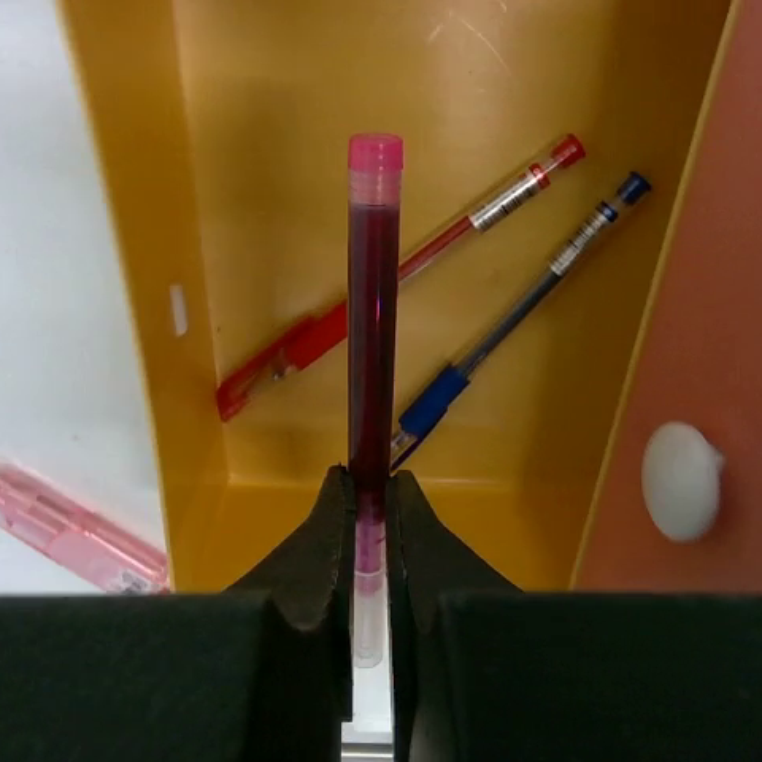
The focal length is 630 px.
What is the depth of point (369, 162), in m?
0.09
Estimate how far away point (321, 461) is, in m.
0.25
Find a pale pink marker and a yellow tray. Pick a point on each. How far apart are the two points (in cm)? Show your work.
Pale pink marker: at (21, 504), depth ~ 24.5 cm
Yellow tray: at (226, 107), depth ~ 18.1 cm
Offset in the image plane ~ 16.1 cm
Depth offset = 24.5 - 18.1 = 6.4 cm
Straight-line distance = sqrt(offset in the image plane**2 + depth offset**2) = sqrt(16.1**2 + 6.4**2) = 17.3 cm
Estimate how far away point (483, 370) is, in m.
0.23
